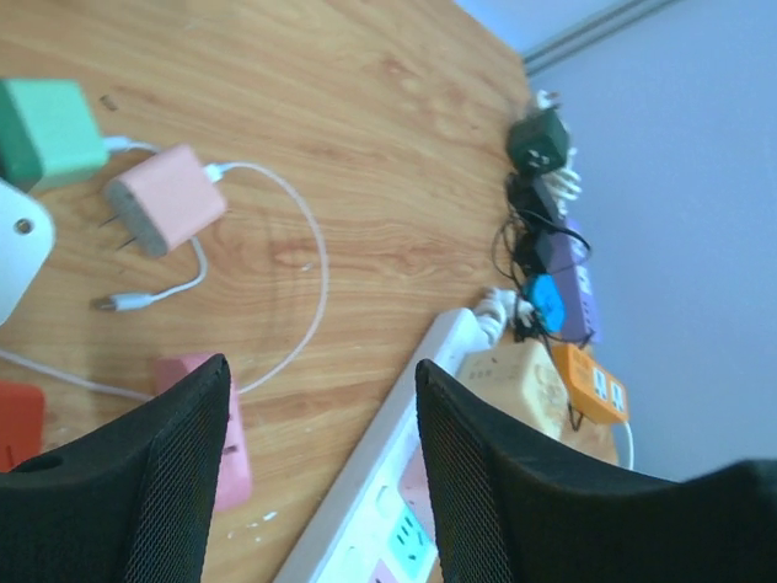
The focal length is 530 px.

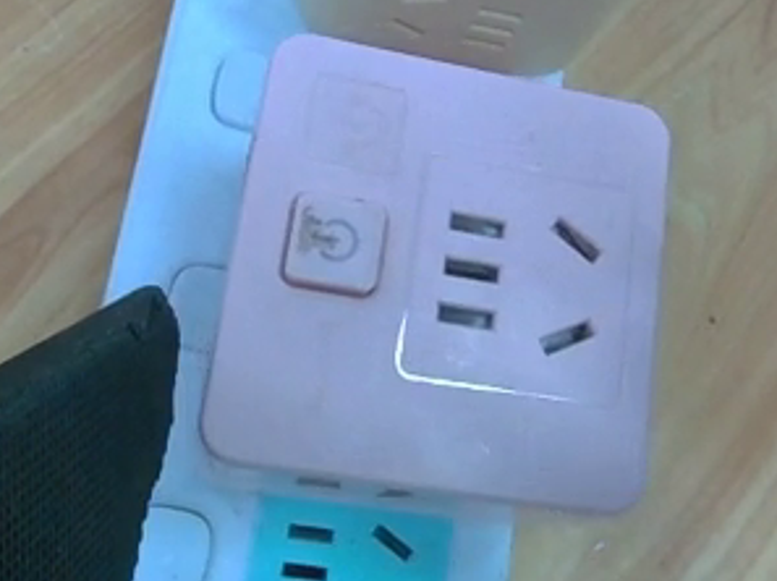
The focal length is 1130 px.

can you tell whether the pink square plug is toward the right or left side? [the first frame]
Left

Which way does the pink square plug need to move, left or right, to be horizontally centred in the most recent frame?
Left

